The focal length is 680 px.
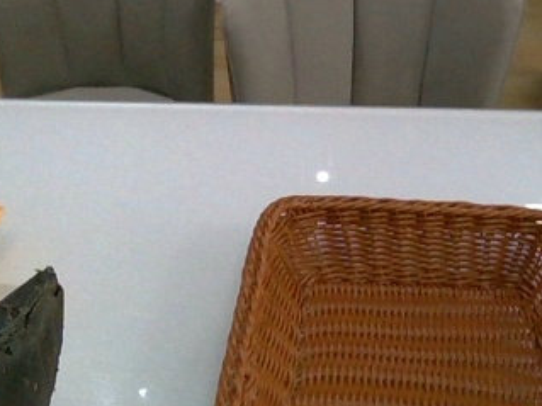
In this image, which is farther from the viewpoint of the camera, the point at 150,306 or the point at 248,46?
the point at 248,46

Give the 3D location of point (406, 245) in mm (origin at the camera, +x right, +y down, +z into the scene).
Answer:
(108, 33, 539)

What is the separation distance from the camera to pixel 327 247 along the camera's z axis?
543mm

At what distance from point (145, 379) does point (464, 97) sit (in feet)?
2.483

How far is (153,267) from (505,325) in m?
0.284

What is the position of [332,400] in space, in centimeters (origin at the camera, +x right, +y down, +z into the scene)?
(4.2, 13.3, 47.1)

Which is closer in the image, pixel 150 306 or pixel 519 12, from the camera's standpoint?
pixel 150 306

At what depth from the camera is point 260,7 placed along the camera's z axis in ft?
3.194

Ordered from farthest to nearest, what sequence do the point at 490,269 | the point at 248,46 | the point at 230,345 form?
the point at 248,46, the point at 490,269, the point at 230,345

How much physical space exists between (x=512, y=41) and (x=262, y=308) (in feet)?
2.362

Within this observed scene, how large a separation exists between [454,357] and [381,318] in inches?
2.36

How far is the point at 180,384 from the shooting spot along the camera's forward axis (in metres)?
0.486

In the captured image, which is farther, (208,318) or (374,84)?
(374,84)

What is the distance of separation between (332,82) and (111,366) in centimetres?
69.3

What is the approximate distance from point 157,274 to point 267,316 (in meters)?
0.133

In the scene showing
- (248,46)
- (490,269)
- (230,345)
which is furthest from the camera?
(248,46)

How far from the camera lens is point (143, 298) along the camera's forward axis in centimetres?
54.8

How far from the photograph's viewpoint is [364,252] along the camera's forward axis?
0.546 meters

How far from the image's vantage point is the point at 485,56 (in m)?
1.021

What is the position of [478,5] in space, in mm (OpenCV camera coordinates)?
(313, -298, 993)

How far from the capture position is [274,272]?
1.664ft

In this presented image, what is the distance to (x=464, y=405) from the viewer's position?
0.466m

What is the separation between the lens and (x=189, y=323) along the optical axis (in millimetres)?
527
